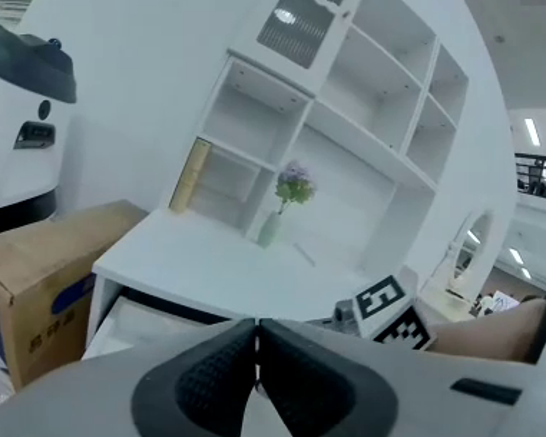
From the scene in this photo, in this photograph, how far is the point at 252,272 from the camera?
1.684ft

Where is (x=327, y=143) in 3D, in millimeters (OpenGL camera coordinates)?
(251, 339, -947)

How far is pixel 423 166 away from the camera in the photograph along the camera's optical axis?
959 millimetres

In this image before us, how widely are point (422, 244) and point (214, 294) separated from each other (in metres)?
1.439

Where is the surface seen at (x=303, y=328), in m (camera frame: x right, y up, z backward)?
(0.014, -0.051, -0.094)

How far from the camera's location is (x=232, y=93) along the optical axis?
783 millimetres

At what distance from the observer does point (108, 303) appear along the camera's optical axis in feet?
1.070

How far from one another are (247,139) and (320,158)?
34.1cm

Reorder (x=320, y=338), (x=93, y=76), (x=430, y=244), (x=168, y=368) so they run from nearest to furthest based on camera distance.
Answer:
(x=168, y=368) → (x=320, y=338) → (x=93, y=76) → (x=430, y=244)

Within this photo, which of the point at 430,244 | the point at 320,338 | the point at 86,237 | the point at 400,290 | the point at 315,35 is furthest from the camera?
the point at 430,244

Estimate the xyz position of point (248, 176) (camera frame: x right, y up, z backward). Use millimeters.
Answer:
(-101, 174, -887)

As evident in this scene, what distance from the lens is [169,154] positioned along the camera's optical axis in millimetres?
791

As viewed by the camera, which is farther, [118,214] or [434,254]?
[434,254]

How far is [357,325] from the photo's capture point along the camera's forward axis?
0.202 meters

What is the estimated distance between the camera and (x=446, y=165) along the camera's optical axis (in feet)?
2.807

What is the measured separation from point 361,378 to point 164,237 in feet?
1.579

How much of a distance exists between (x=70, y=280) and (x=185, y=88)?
2.550ft

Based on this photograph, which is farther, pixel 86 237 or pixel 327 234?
pixel 327 234

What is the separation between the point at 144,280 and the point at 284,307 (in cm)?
27.1

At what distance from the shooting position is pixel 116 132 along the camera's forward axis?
71.6 centimetres

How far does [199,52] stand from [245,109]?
0.313 m

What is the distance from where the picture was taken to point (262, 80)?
24.20 inches

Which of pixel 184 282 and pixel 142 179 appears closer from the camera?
pixel 184 282
